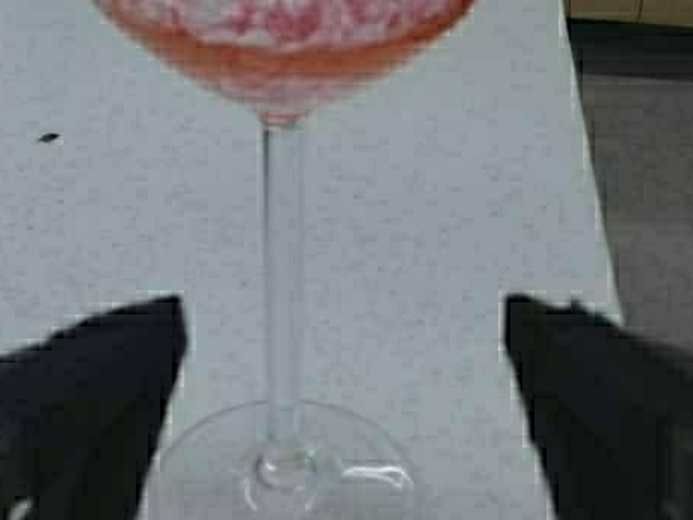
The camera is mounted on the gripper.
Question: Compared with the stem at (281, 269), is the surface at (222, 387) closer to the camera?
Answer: No.

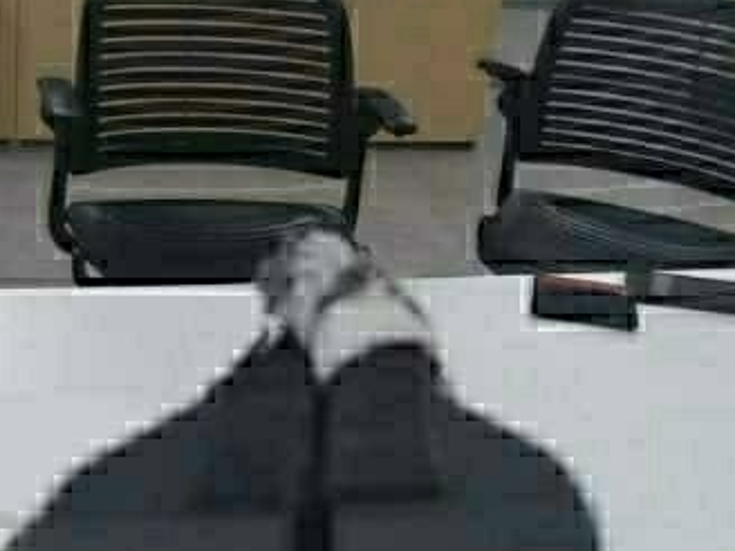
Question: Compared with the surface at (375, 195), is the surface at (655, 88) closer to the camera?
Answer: Yes.

